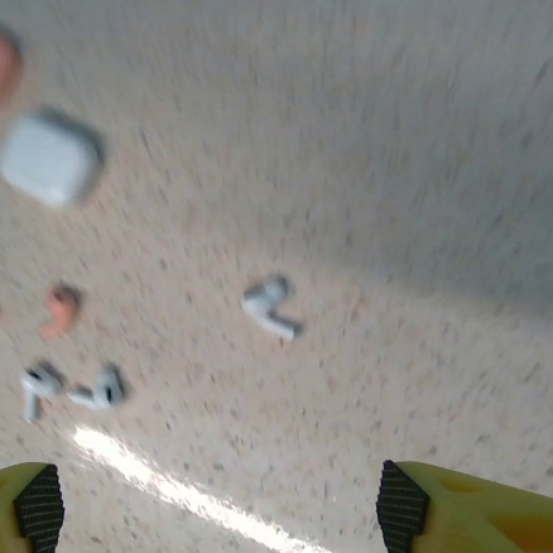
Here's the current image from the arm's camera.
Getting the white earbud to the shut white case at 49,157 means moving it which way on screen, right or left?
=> left
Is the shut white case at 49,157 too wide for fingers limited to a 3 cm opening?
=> Yes.
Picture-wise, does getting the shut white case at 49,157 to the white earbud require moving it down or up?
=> down
